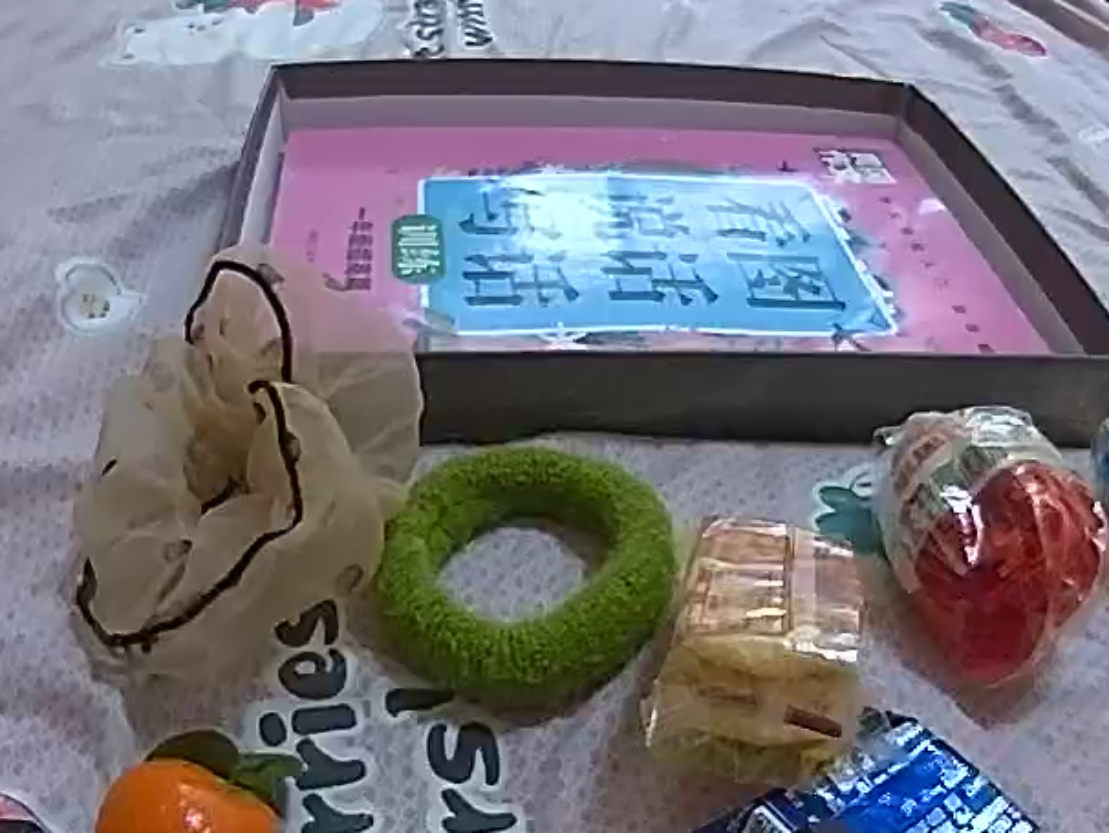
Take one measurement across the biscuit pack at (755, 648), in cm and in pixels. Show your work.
Actual span: about 3.9 cm
Opposite edges: (670, 620), (863, 685)
Apparent span = sqrt((863 - 670)^2 + (685 - 620)^2) = 204 px
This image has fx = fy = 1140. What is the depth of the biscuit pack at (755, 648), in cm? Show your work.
Distance = focal length * actual span / apparent span = 1140 * 3.9 / 204 = 21.8 cm
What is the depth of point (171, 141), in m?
0.47
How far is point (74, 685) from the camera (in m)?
0.26
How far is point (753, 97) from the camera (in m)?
0.48
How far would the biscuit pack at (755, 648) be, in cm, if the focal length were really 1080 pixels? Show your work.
Distance = focal length * actual span / apparent span = 1080 * 3.9 / 204 = 20.6 cm
